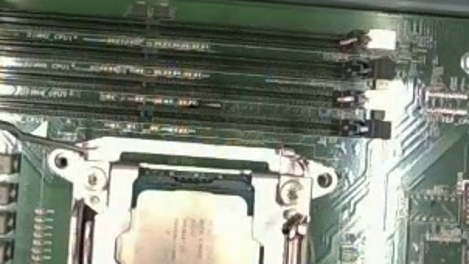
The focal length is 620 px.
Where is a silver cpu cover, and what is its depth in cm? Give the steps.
Location: (198, 221)
Endpoints: (70, 243), (304, 256)
Apparent size = sqrt((304 - 70)^2 + (256 - 243)^2) = 234 px
Physical size ≈ 8.2 cm
Depth = focal length * physical size / apparent size = 620 * 8.2 / 234 = 21.7 cm
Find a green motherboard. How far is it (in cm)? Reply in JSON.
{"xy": [441, 233], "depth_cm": 22.2}
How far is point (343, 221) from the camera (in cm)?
22.1
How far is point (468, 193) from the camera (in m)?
0.22
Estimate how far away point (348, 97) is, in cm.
21.9
